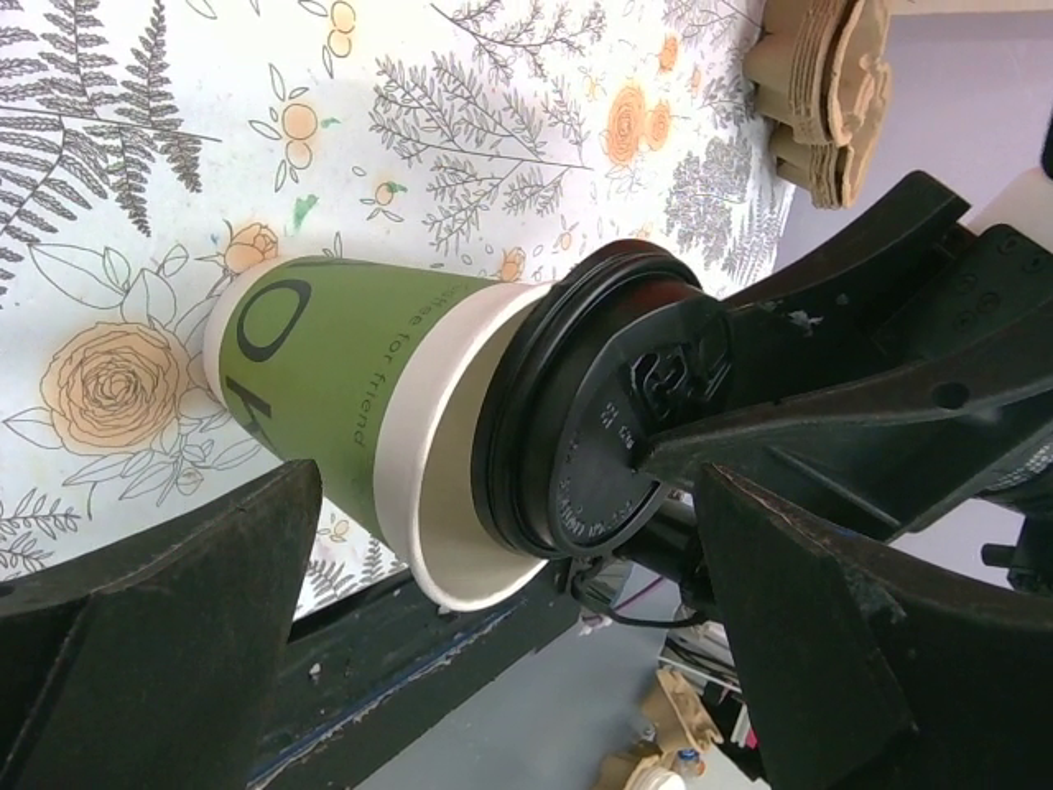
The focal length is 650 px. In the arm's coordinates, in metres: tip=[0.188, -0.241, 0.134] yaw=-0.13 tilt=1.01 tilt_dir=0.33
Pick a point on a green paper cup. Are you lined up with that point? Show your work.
Green paper cup: pixel (356, 366)
Spot straight below the gripper: (501, 476)
Gap right in the image ≈ -0.006 m
Gap up in the image ≈ 0.020 m
Image right, in the arm's axes = (cos(yaw), sin(yaw)) = (cos(-0.13), sin(-0.13)) = (0.992, -0.130)
Image up, in the arm's axes = (-sin(yaw), cos(yaw)) = (0.130, 0.992)
Move = gap right × image right + gap up × image up = -0.006 × (0.992, -0.130) + 0.020 × (0.130, 0.992) = (-0.003, 0.021) m
Target = tip + move = (0.188, -0.241) + (-0.003, 0.021) = (0.185, -0.220) m
Length of the move = √((-0.003)² + 0.021²) = 0.021 m
Lined up (within 0.02 m)? 0.021 ≥ 0.02, so no
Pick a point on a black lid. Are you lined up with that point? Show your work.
Black lid: pixel (601, 369)
Spot straight below the gripper: (501, 476)
Gap right in the image ≈ 0.021 m
Gap up in the image ≈ 0.023 m
Image right, in the arm's axes = (cos(yaw), sin(yaw)) = (cos(-0.13), sin(-0.13)) = (0.992, -0.130)
Image up, in the arm's axes = (-sin(yaw), cos(yaw)) = (0.130, 0.992)
Move = gap right × image right + gap up × image up = 0.021 × (0.992, -0.130) + 0.023 × (0.130, 0.992) = (0.024, 0.020) m
Target = tip + move = (0.188, -0.241) + (0.024, 0.020) = (0.212, -0.221) m
Length of the move = √(0.024² + 0.020²) = 0.031 m
Lined up (within 0.02 m)? 0.031 ≥ 0.02, so no
